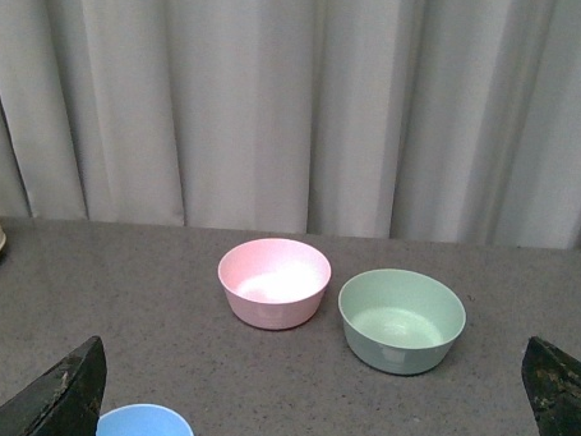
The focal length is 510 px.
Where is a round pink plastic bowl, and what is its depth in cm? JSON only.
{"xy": [275, 280], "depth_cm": 59.2}
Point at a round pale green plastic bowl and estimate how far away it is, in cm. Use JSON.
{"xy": [402, 316], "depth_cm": 53.0}
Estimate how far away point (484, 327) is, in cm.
52.4
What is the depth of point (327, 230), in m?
0.714
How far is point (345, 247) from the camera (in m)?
0.665
